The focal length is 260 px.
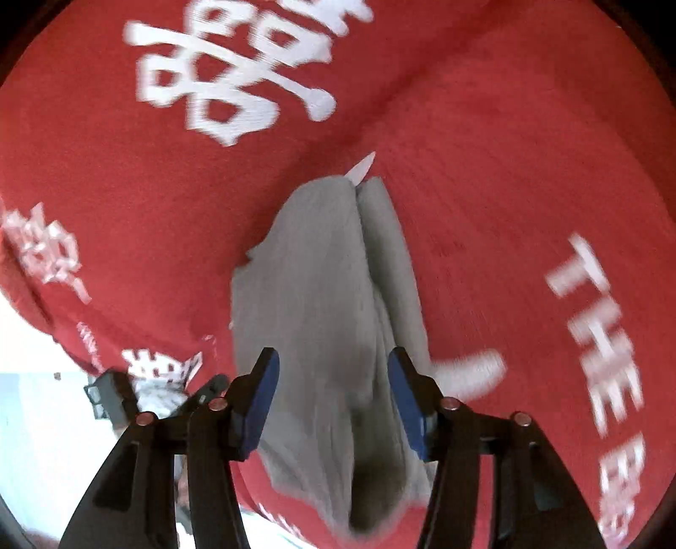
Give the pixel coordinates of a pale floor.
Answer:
(38, 400)

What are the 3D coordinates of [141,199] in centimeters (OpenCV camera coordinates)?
(-18.2, -8.1, 18.5)

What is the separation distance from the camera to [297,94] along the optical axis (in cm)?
15.3

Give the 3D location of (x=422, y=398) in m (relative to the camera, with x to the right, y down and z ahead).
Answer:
(0.032, 0.040, 0.082)

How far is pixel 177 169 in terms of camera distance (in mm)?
176

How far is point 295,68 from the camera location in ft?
0.433

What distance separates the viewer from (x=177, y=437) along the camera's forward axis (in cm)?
6.6

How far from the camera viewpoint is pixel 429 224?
164mm

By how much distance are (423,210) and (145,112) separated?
0.226 meters

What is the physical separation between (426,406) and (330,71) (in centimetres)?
21.2

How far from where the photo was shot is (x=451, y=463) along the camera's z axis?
0.052 metres

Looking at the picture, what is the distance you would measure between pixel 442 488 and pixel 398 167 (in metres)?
0.201

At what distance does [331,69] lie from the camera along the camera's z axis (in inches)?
5.52

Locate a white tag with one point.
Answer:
(360,169)

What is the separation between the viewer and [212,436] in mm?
63

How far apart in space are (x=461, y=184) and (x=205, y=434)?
191 millimetres
